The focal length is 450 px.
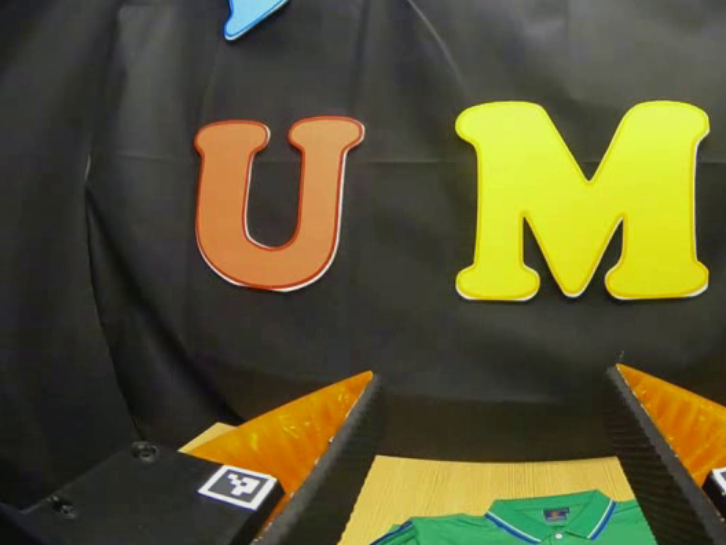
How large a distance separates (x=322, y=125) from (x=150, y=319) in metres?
0.53

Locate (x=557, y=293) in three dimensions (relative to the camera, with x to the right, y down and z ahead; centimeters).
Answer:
(25.4, 3.8, 54.3)

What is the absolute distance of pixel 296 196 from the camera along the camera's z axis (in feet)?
2.19

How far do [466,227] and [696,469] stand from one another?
1.714ft

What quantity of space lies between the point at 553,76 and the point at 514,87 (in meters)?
0.06

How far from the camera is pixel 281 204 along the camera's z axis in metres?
0.68

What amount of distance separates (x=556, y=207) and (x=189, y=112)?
67.2 cm

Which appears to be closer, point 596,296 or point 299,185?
point 596,296

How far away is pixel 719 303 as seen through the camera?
18.34 inches

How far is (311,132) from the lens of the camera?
2.115ft

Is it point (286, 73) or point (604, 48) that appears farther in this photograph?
point (286, 73)

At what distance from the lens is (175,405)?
2.668 ft

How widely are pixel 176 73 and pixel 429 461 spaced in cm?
91.1

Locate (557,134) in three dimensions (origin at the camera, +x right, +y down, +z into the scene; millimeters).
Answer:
(254, -207, 514)

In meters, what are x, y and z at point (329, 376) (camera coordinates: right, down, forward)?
(-0.059, 0.180, 0.663)

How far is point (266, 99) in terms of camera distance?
677 mm

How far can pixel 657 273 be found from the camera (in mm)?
487

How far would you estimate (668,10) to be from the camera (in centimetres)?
42.3

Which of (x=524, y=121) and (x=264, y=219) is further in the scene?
(x=264, y=219)

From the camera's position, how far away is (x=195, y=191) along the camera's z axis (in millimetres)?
739

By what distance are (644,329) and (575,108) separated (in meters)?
0.37
